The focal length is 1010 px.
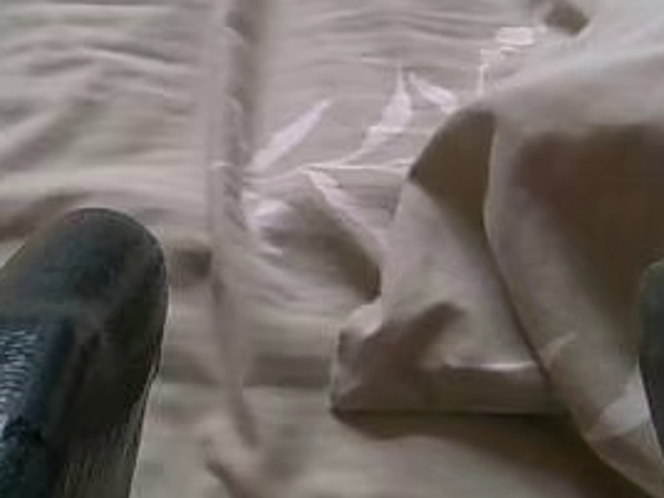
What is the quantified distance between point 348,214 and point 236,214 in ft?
0.147

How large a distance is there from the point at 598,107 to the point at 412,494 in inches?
5.65

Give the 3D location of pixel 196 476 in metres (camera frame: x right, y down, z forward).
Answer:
(-0.047, 0.079, 0.348)

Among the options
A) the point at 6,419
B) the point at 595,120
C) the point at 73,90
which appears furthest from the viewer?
the point at 73,90

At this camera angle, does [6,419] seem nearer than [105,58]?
Yes

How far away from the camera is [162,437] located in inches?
14.02

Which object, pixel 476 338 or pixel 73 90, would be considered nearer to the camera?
pixel 476 338

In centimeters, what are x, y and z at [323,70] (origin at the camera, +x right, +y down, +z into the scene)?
(-0.5, -7.9, 43.8)

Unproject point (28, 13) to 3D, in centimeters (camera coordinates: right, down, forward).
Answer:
(-14.2, -11.0, 46.1)

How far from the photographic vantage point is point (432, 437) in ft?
1.155

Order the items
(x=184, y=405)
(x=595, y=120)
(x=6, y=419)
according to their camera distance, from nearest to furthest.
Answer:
(x=6, y=419) < (x=595, y=120) < (x=184, y=405)

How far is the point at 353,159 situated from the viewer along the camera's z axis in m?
0.405

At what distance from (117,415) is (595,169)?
26.1cm

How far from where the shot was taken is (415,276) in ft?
1.182

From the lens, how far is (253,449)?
352 millimetres

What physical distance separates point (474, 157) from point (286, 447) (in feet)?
0.399

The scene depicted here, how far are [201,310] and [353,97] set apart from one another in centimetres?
11.8

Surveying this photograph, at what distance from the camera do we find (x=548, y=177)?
1.079ft

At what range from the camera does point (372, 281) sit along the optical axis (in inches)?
14.78

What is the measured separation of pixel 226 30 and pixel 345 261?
0.451 ft

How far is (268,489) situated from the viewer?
1.132 ft

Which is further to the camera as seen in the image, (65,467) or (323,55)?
(323,55)

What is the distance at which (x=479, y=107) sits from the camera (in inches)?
13.67
